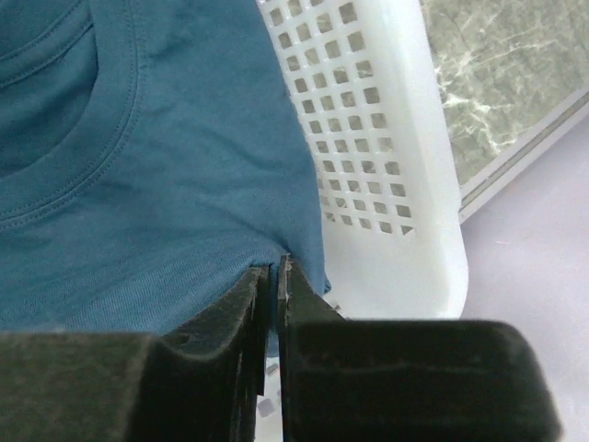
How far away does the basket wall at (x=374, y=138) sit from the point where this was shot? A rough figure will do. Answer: 7 inches.
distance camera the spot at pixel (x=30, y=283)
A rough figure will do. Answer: 7 inches.
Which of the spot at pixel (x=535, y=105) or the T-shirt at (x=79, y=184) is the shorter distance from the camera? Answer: The T-shirt at (x=79, y=184).
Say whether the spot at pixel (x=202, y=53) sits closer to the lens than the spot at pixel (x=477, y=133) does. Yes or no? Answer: Yes.
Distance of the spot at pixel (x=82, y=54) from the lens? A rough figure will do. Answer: 7 inches.
